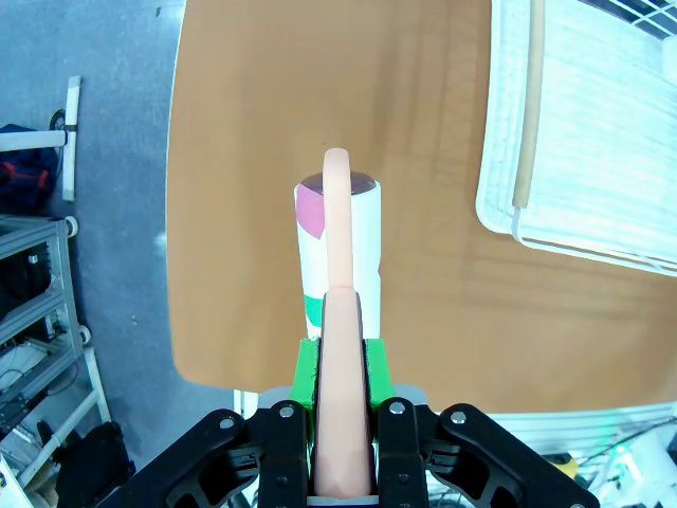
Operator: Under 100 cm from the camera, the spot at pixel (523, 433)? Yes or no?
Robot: Yes.
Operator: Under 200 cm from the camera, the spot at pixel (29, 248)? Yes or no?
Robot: Yes.
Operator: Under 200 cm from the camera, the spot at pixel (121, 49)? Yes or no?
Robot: Yes.
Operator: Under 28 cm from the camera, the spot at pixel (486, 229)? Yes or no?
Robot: No.
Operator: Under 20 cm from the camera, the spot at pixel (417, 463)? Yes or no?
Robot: Yes.
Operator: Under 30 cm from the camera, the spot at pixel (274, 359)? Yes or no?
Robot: No.
